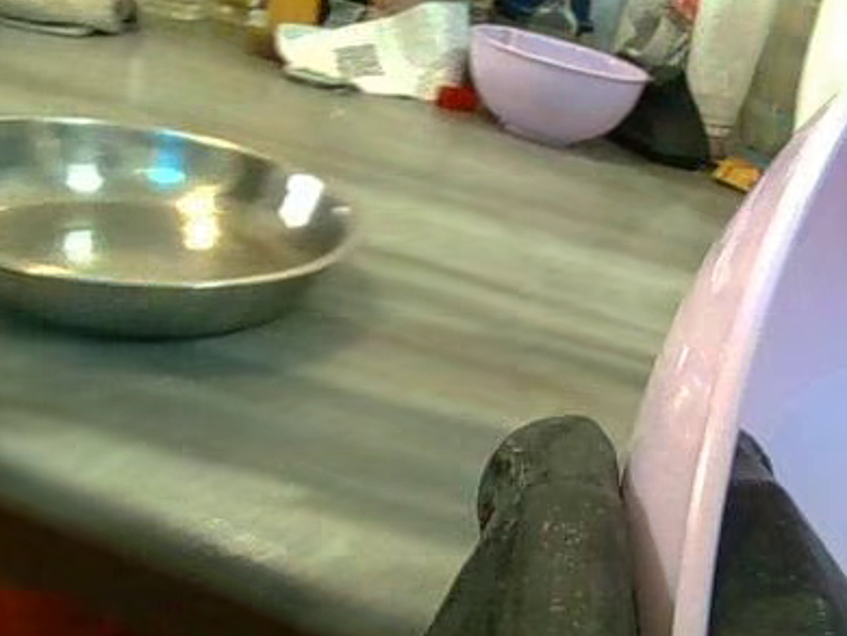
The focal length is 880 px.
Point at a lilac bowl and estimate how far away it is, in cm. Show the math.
Position in the image: (557, 92)
Edges: (473, 71), (628, 111)
Span in the image = sqrt((628 - 473)^2 + (111 - 71)^2) = 160 px
True span: about 11.8 cm
Distance from the camera = focal length * true span / span in the image = 880 * 11.8 / 160 = 64.9 cm
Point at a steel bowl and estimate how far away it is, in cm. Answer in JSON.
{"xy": [98, 226], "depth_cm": 33.4}
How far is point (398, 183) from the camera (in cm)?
49.2
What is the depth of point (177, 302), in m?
0.263
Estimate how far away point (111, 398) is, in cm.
26.1
